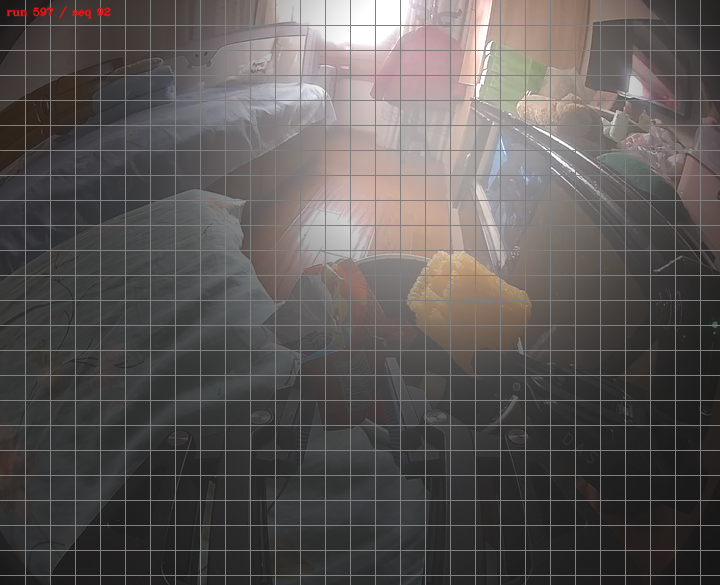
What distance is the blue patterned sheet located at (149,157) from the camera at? Its depth is about 45.3 cm.
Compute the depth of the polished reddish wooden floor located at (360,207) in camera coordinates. About 129.5 cm.
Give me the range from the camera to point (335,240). 108.4 cm or so.
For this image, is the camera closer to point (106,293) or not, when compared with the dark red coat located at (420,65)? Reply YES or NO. YES
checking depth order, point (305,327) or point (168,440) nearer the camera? The closer one is point (168,440).
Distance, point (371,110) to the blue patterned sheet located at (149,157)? Approximately 216.7 cm.
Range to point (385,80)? 157.0 cm or so.
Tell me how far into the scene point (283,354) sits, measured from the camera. It's 17.4 cm away.
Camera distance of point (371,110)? 204.8 cm, roughly.
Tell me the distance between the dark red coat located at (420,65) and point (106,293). Close to 211.3 cm.
